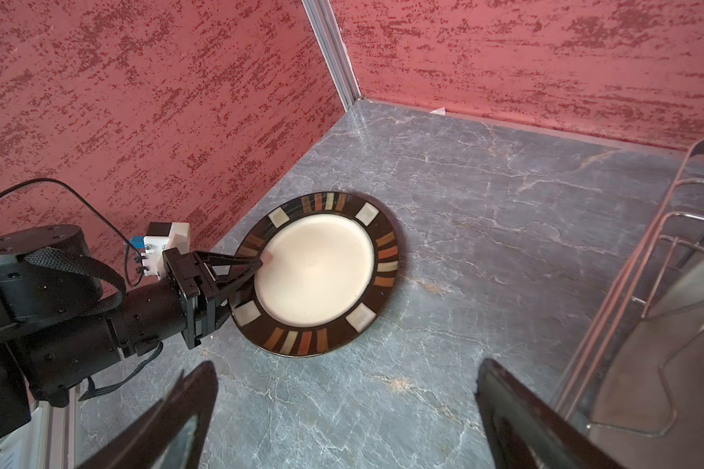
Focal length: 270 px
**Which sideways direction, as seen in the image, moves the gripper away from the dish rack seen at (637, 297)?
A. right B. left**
B

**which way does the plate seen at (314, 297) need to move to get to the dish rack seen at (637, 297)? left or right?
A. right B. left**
A

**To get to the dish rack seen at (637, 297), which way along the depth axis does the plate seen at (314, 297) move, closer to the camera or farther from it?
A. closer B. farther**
A

